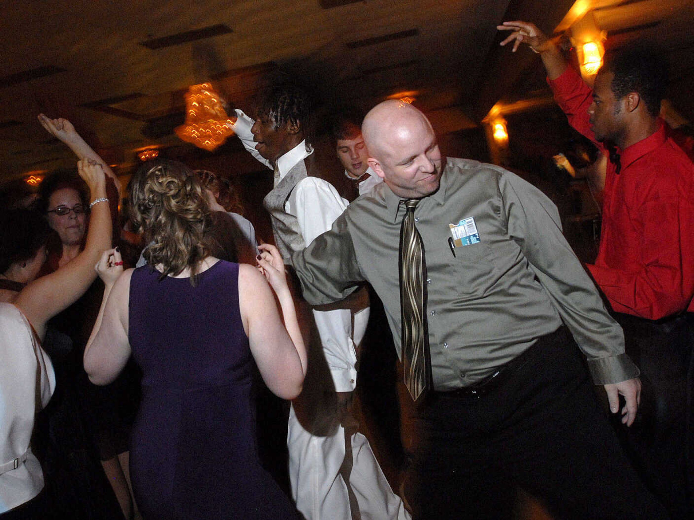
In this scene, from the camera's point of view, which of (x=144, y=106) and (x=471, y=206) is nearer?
(x=471, y=206)

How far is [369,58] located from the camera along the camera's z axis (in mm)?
6512

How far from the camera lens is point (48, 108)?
469 cm

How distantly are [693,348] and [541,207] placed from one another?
0.85 meters

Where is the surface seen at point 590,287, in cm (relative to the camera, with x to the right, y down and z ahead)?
(67, 8, 147)

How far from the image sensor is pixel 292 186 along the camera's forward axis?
6.85 ft

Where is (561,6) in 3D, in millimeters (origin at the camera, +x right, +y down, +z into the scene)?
(1771, -2089, 4393)

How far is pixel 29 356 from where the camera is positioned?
1.49 m

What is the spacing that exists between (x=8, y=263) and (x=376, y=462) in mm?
1612

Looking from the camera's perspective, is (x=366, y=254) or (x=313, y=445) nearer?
(x=366, y=254)

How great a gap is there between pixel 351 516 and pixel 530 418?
914 mm

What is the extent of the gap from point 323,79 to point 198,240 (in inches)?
237

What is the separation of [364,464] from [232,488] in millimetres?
856

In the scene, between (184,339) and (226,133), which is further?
(226,133)

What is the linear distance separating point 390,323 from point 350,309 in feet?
1.27

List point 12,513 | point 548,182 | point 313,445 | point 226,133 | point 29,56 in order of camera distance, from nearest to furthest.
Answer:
point 12,513 → point 313,445 → point 226,133 → point 29,56 → point 548,182

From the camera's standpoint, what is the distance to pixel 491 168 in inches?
61.7

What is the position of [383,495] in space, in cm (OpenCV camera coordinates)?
(15, 97, 220)

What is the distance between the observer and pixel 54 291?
188 cm

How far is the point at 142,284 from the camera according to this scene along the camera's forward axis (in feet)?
4.90

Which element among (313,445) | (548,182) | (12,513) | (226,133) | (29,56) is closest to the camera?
(12,513)

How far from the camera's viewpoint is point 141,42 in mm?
4895

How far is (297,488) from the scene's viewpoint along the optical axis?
6.65ft
